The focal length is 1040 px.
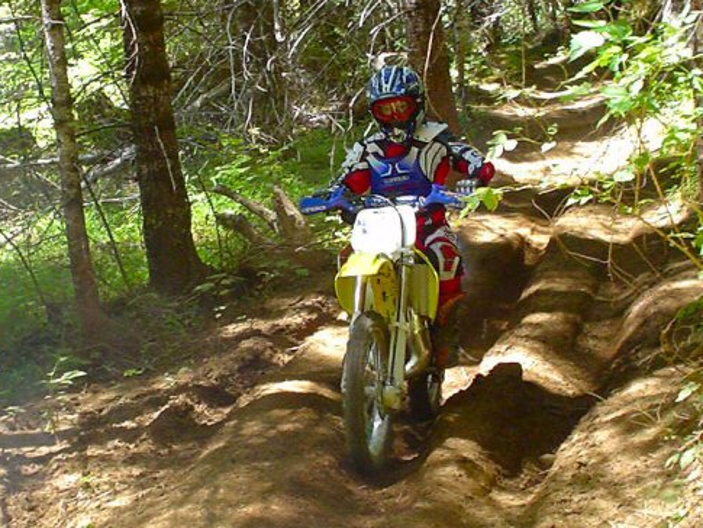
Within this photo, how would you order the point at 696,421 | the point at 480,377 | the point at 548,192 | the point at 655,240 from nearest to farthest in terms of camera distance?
1. the point at 696,421
2. the point at 480,377
3. the point at 655,240
4. the point at 548,192

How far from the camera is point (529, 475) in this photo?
642 centimetres

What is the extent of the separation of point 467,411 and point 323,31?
633 centimetres

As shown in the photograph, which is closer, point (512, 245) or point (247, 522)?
point (247, 522)

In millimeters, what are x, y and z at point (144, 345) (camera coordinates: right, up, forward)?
(-1880, -742, 9356)

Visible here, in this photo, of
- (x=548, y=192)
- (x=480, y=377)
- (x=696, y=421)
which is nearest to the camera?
(x=696, y=421)

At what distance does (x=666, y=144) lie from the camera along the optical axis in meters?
4.90

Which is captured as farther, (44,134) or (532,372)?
(44,134)

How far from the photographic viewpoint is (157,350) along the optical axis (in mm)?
9271

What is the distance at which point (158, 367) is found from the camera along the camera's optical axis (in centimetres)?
893

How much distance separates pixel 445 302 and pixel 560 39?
17332mm

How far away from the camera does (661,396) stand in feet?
20.6

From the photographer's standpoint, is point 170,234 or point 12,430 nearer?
point 12,430

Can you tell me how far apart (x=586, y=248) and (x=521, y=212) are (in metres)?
1.67

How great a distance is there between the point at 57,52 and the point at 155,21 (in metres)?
1.44

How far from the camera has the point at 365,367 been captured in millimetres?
6235

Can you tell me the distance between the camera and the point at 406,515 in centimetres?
584

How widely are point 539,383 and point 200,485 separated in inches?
98.9

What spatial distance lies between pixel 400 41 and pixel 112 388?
4975 millimetres

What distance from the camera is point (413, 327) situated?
6673 millimetres

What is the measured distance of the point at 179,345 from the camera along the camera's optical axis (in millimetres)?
9321

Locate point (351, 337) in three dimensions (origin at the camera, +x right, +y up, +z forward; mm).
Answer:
(-8, -431, 6259)

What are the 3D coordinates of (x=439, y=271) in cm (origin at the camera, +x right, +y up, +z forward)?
(59, -5, 720)
